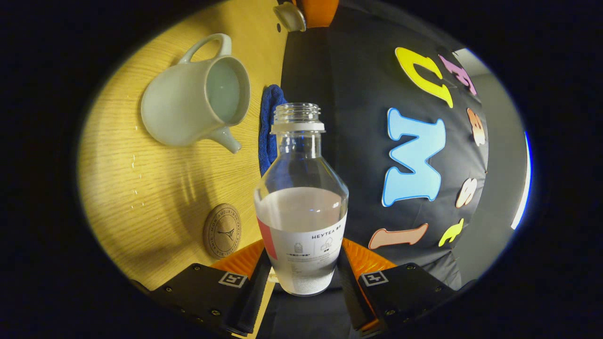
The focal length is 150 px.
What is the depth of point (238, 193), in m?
0.223
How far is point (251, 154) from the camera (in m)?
0.271
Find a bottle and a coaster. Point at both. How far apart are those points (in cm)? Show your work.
Bottle: at (300, 193), depth ≈ 7.7 cm
Coaster: at (223, 221), depth ≈ 17.0 cm
Gap across the image ≈ 12.1 cm
Depth gap = 17.0 − 7.7 = 9.3 cm
Straight-line distance = √(gap across the image² + depth gap²) = √(12.1² + 9.3²) = 15.3 cm
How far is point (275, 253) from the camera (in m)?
0.088
